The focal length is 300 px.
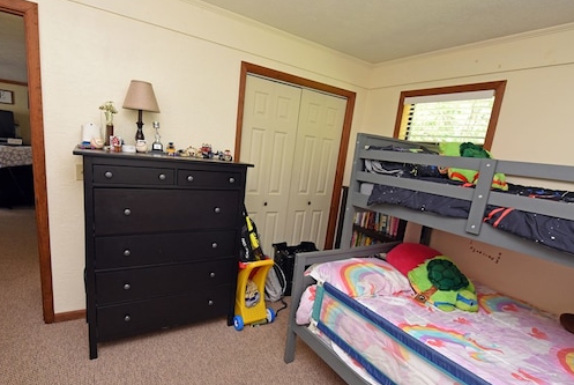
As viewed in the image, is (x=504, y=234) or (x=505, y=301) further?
(x=505, y=301)

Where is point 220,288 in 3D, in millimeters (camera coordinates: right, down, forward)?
(-502, 721, 2198)

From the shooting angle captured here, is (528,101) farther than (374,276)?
Yes

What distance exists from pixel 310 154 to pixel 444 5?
1.63m

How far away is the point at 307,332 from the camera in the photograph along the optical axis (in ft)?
6.13

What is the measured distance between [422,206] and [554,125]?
51.5 inches

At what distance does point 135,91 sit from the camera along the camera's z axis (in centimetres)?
206

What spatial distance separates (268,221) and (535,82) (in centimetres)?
237

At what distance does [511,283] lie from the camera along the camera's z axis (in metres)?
2.23

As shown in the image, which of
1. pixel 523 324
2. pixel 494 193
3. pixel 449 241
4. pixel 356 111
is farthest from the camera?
pixel 356 111

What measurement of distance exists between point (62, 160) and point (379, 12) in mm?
2368

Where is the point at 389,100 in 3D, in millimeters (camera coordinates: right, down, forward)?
(1051, -934, 3210)

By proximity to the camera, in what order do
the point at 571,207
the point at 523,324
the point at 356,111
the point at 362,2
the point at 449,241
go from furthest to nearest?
the point at 356,111 → the point at 449,241 → the point at 362,2 → the point at 523,324 → the point at 571,207

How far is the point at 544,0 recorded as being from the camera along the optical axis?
1.84 m

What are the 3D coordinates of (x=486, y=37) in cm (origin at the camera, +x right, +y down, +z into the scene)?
(151, -116, 242)

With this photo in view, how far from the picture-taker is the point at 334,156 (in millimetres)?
3420

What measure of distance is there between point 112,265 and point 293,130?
2.01m

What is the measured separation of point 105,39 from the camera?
6.78ft

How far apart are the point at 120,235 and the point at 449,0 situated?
2452 millimetres

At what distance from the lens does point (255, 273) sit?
2.45 metres

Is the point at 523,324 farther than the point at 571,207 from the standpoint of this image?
Yes

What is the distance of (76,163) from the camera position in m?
2.07

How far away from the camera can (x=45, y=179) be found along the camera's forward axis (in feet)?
6.54
